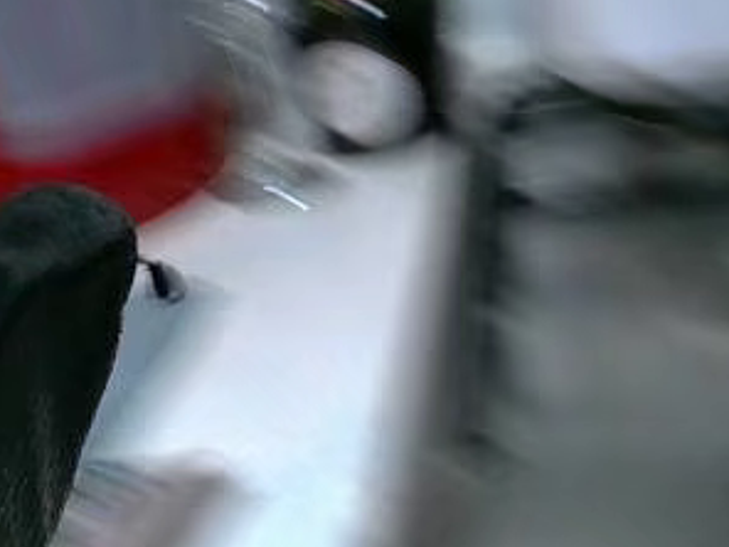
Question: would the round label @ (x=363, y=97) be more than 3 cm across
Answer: Yes.

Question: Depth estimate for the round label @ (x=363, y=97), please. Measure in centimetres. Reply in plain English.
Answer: 53.7 cm from the camera.

